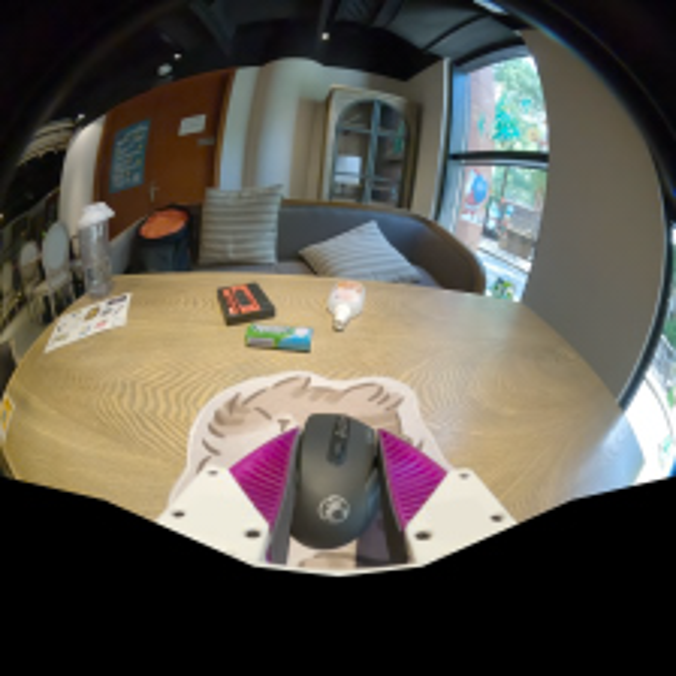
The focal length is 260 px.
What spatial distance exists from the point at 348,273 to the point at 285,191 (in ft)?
5.746

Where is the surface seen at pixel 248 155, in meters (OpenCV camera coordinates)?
(-0.898, -1.822, 2.068)

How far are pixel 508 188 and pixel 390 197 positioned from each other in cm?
142.9

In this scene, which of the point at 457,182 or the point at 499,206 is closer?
the point at 499,206

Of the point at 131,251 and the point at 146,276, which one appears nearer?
the point at 146,276

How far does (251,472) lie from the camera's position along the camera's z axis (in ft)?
0.331

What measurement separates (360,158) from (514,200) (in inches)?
55.35

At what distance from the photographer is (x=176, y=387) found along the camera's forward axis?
255 mm

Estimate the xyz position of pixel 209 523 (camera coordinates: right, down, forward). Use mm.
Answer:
(-43, 62, 63)

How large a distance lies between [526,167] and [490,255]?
68.6 cm

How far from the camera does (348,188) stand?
83.97 inches

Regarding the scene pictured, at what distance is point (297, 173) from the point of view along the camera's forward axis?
2.221 m

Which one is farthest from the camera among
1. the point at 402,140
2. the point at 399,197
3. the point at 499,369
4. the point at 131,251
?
the point at 399,197

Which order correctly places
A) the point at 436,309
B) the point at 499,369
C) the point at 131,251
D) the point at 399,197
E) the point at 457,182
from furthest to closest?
the point at 399,197 → the point at 457,182 → the point at 131,251 → the point at 436,309 → the point at 499,369

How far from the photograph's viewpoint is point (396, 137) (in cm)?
190.7

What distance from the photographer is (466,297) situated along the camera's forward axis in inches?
23.35

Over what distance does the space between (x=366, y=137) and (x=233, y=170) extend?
1358mm

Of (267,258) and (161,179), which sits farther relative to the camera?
(161,179)

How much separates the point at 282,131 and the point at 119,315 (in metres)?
2.485

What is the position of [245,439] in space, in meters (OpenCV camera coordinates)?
(-0.083, 0.091, 0.215)

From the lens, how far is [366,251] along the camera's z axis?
121.5 cm

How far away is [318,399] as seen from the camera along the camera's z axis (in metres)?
0.270

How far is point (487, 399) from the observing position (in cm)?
28.7
